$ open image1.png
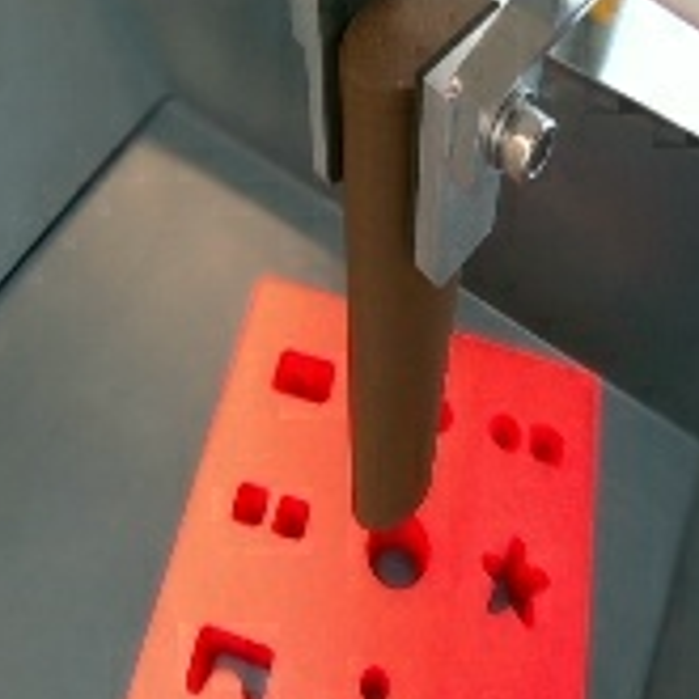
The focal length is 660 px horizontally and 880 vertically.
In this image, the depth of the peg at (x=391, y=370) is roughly 18cm.
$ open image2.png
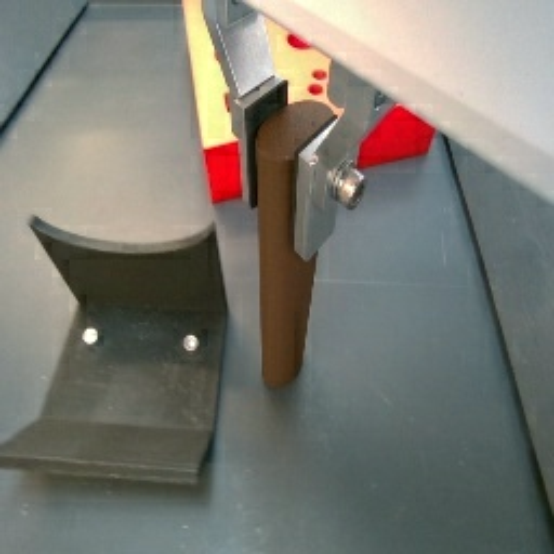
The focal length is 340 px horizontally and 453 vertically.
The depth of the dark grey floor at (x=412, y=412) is 23cm.
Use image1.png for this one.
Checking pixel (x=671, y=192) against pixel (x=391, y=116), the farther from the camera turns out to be pixel (x=671, y=192).
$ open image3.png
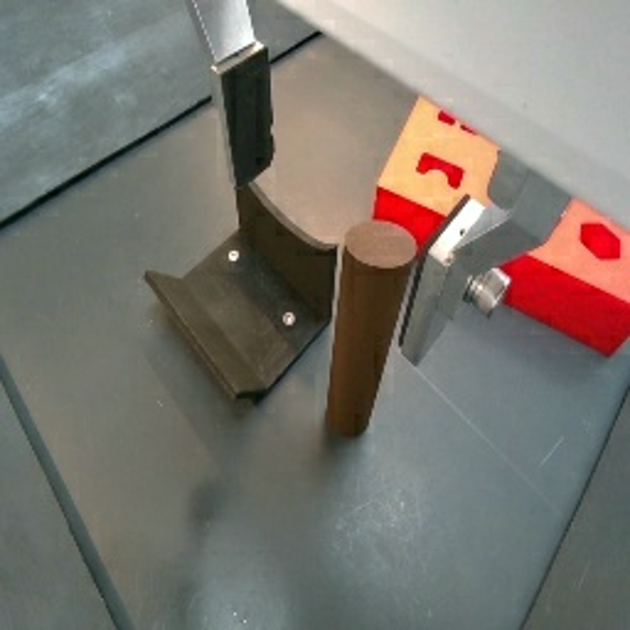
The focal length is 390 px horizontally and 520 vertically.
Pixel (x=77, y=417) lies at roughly 30cm from the camera.
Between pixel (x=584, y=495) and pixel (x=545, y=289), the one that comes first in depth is pixel (x=584, y=495).
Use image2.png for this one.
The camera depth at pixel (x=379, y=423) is 23cm.
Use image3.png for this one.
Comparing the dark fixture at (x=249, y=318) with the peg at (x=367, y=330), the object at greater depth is the dark fixture.
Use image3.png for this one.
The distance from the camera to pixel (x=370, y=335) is 21cm.
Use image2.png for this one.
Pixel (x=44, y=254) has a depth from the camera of 30cm.
